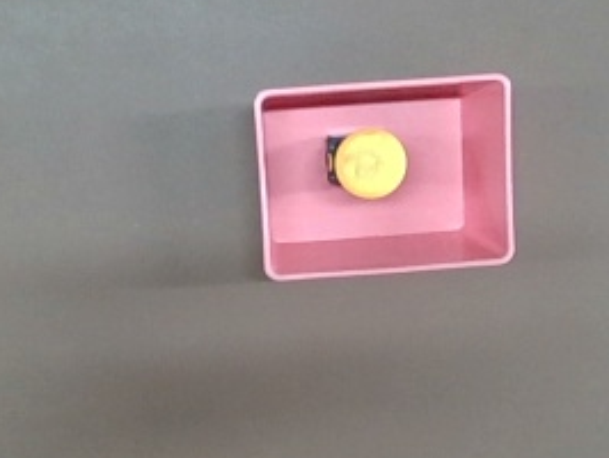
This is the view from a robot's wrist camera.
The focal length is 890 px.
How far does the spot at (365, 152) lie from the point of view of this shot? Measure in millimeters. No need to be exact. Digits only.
494

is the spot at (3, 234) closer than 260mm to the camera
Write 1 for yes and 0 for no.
0

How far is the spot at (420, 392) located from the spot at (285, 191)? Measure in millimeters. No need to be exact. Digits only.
165

